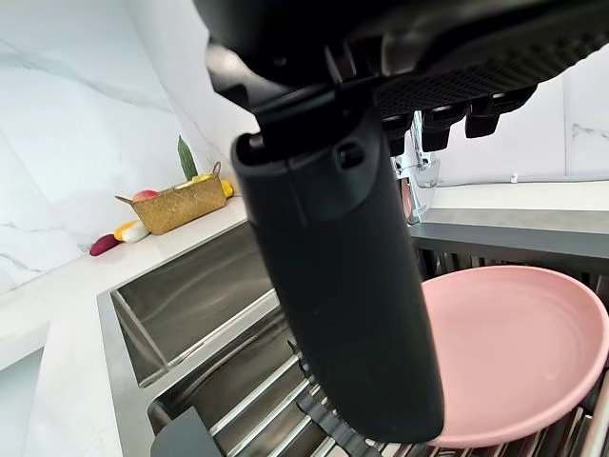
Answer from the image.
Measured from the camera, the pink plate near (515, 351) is 0.246 metres away.
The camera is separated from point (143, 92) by 1.051 metres.
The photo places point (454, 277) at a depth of 0.331 metres.
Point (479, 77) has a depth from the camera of 0.056 metres.
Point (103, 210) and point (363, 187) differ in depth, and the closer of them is point (363, 187).
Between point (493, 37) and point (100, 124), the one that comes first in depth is point (493, 37).
